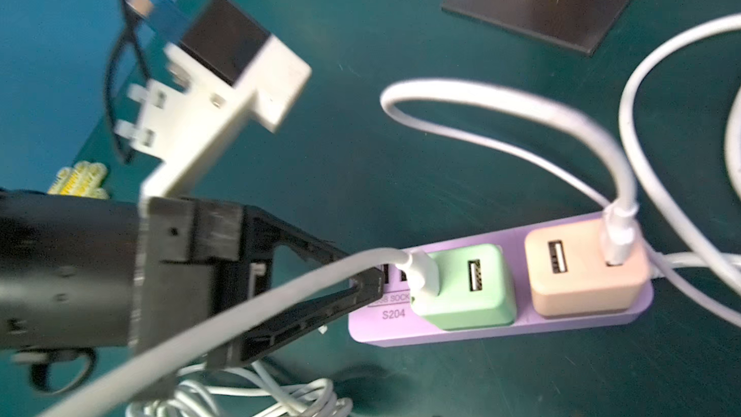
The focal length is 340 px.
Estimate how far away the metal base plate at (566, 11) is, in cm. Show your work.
Physical size ≈ 14.0 cm
Edges: (443, 8), (623, 8)
Size in the image = 623 - 443 = 180 px
Depth = focal length × physical size / size in the image = 340 × 14.0 / 180 = 26.4 cm
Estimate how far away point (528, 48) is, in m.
0.259
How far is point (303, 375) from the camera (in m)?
0.239
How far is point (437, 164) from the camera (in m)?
0.256
